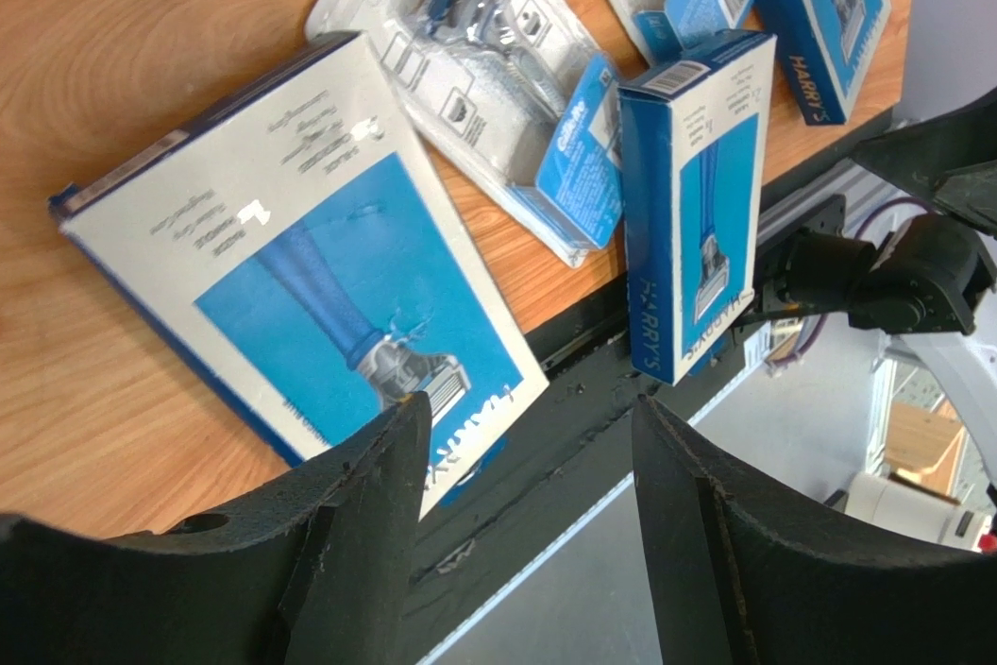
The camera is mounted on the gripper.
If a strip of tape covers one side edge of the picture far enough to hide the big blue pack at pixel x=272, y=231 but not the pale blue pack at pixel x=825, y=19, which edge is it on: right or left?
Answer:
left
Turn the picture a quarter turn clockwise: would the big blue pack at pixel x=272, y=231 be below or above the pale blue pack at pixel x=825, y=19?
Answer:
above
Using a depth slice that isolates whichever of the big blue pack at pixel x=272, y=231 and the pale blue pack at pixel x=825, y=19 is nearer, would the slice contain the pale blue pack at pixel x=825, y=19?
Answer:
no
